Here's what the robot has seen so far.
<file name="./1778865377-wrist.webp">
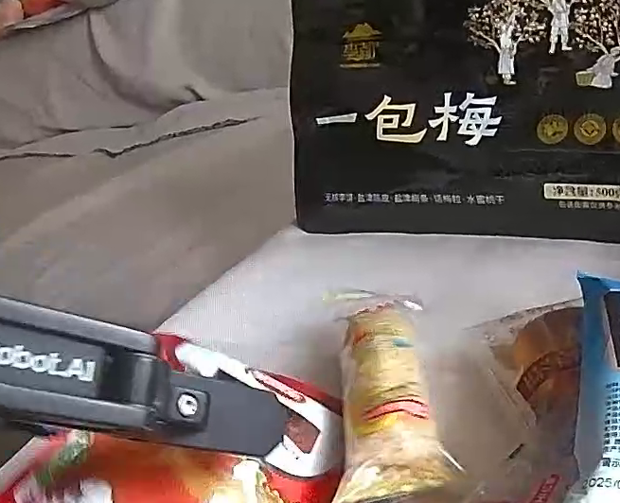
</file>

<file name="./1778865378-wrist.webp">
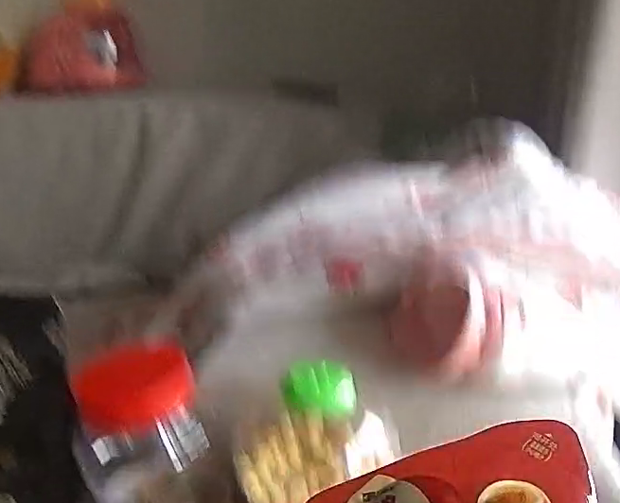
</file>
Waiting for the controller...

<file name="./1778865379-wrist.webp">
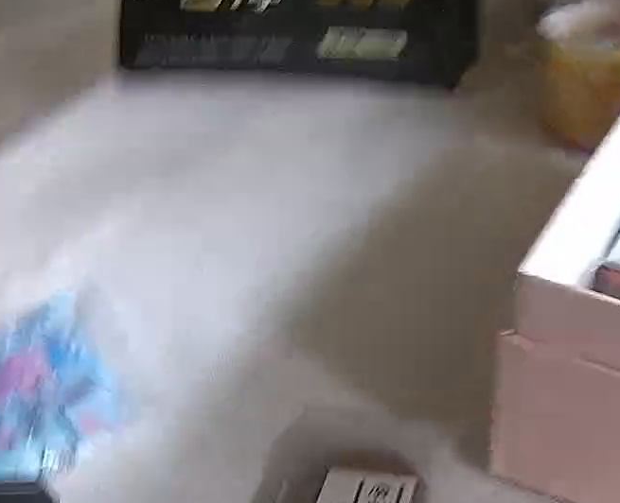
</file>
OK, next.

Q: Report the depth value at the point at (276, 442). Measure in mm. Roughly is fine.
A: 200
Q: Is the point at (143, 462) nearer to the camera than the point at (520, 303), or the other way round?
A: point at (520, 303)
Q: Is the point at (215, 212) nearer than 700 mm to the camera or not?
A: yes
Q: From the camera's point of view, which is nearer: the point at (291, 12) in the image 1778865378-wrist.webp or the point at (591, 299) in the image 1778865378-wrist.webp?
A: point at (591, 299) in the image 1778865378-wrist.webp
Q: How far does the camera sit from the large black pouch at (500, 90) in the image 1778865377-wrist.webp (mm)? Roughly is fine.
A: 361
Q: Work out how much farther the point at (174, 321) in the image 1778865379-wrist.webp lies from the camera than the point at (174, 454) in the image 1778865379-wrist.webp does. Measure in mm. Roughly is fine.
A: 52
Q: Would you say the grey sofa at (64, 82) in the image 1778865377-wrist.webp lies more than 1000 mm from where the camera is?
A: yes
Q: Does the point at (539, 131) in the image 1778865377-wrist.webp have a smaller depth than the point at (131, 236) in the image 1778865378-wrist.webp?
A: yes
